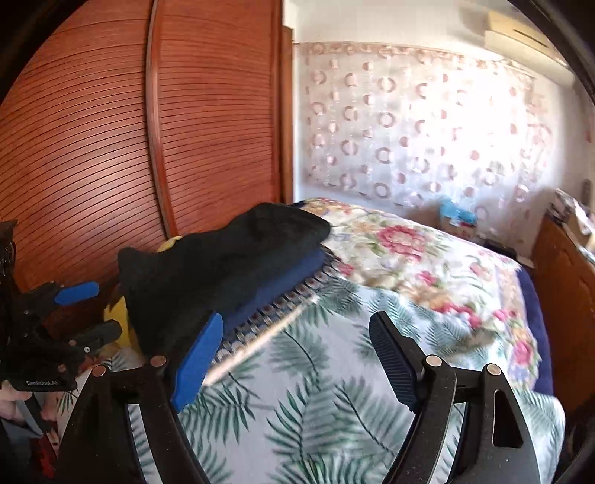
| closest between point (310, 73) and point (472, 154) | point (472, 154) |
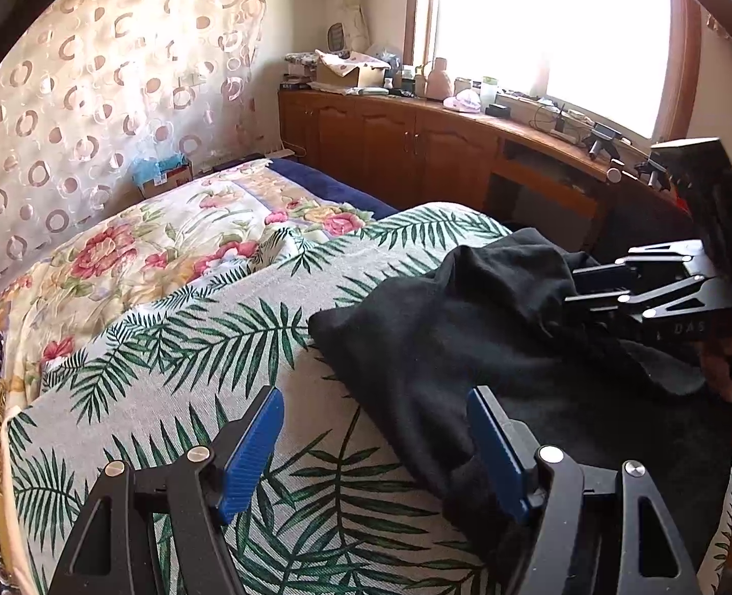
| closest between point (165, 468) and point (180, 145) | point (165, 468) |
